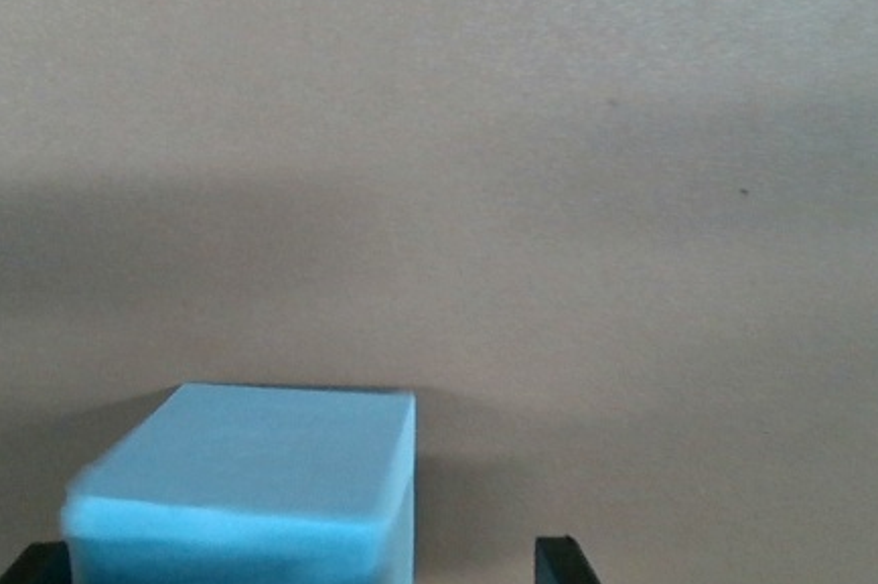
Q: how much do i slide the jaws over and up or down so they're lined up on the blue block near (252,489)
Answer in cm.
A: Approximately 0.8 cm to the left and 2.5 cm up.
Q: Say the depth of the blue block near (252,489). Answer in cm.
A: The blue block near (252,489) sits about 13.6 cm away.
